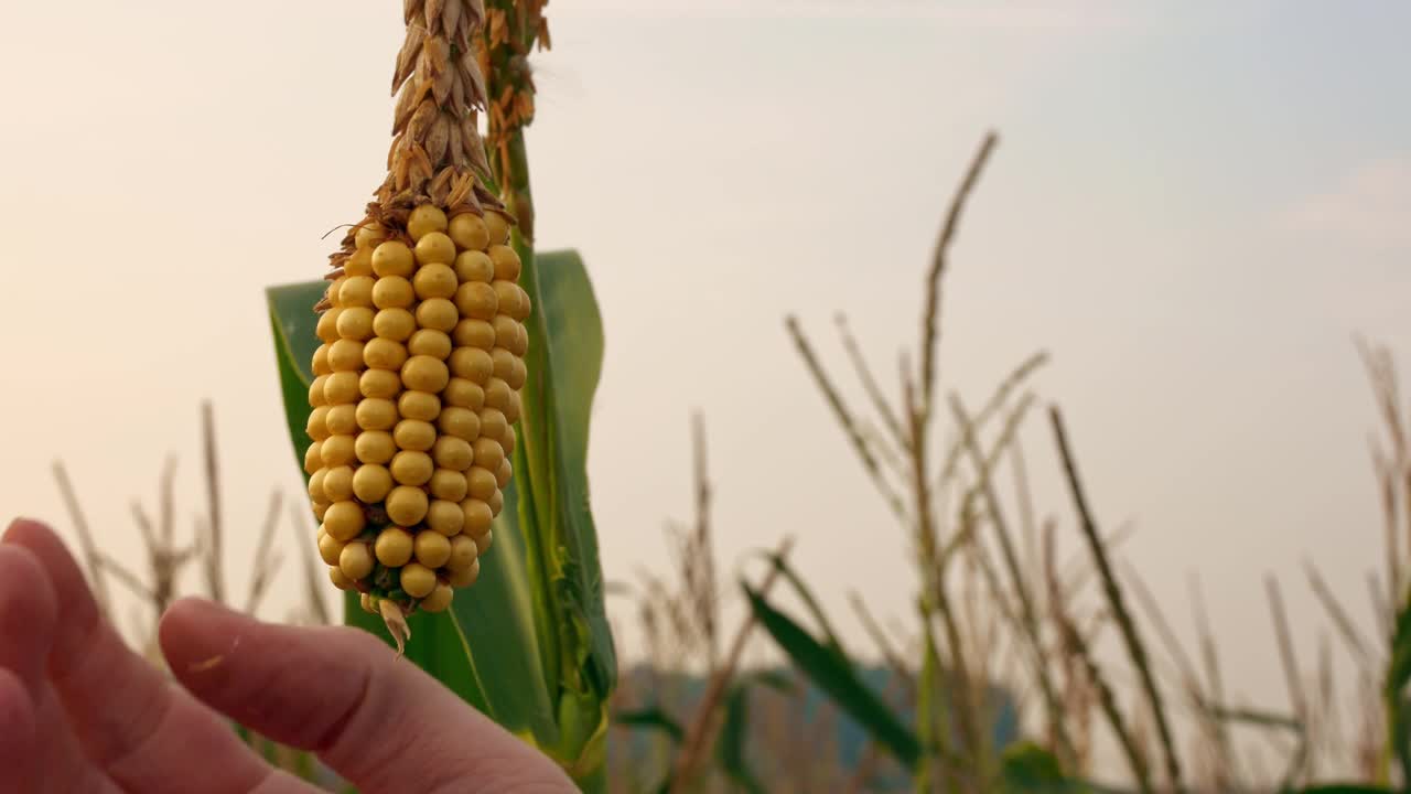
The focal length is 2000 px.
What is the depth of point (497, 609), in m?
1.231
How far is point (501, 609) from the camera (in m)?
1.232
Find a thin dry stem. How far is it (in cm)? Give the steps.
Pixel: (1117, 601)
Edges: (1048, 408), (1182, 787)
Size in the image = sqrt((1182 - 1048)^2 + (787 - 408)^2) = 402 px
Real size: about 22.0 cm
Distance from the camera = focal length * real size / size in the image = 2000 * 22.0 / 402 = 109.5 cm
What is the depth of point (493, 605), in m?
1.233
